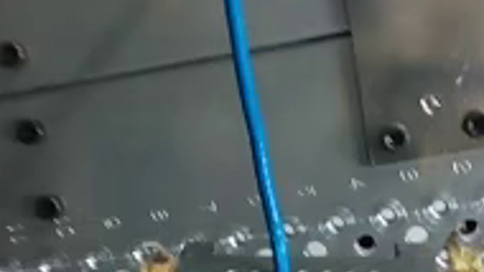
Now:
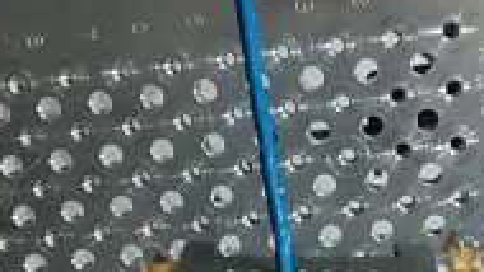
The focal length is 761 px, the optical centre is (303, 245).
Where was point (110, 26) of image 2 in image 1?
[226, 199]
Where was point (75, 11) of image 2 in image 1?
[195, 186]
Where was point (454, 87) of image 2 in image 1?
out of view
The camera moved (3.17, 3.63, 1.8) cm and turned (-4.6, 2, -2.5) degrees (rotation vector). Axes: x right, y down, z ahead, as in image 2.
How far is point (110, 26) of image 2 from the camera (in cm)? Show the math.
Match in image 1: (226, 199)
Lens distortion: small
Corrected for the turn = (226, 199) rotated by (4.6, -2, 2.5) degrees = (202, 133)
Parallax in y = 133 - 26 = 107 px
Pixels from centre = 133 - 245 = -112 px
Depth = (focal length · move down - pixels from centre · move ahead) / parallax = (761 · 3.63 - (-112) · 1.8) / 107 = (2762.43 - (-201.6)) / 107 = 2964.03 / 107 = 27.7 cm
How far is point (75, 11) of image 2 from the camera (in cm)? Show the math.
Match in image 1: (195, 186)
Lens distortion: small
Corrected for the turn = (195, 186) rotated by (4.6, -2, 2.5) degrees = (171, 118)
Parallax in y = 118 - 11 = 107 px
Pixels from centre = 118 - 245 = -127 px
Depth = (focal length · move down - pixels from centre · move ahead) / parallax = (761 · 3.63 - (-127) · 1.8) / 107 = (2762.43 - (-228.6)) / 107 = 2991.03 / 107 = 28.0 cm
